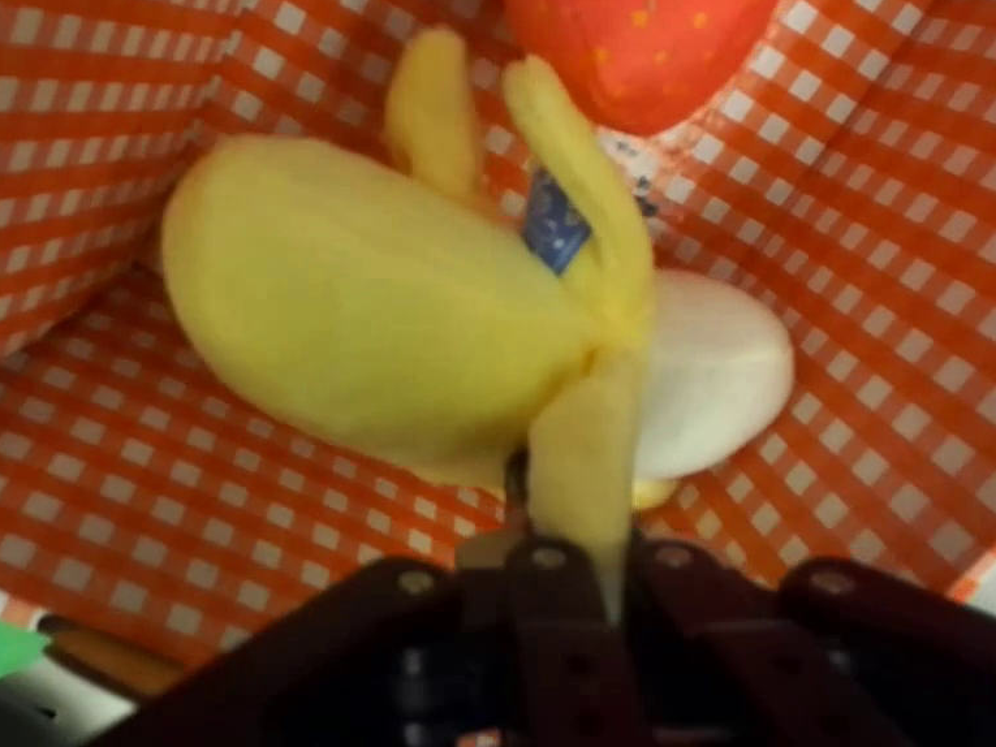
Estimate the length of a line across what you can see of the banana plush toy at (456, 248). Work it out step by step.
Actual size ≈ 7.2 cm
Edge pixels: (362, 452), (543, 63)
Size in pixels = √((543 - 362)² + (452 - 63)²) = 429 px
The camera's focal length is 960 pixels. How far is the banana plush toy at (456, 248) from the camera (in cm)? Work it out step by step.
Depth = focal length · actual size / size in pixels = 960 · 7.2 / 429 = 16.1 cm
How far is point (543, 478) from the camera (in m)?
0.150
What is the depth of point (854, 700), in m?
0.093
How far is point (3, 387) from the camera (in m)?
0.191
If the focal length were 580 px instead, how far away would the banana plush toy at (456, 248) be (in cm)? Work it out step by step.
Depth = focal length · actual size / size in pixels = 580 · 7.2 / 429 = 9.7 cm
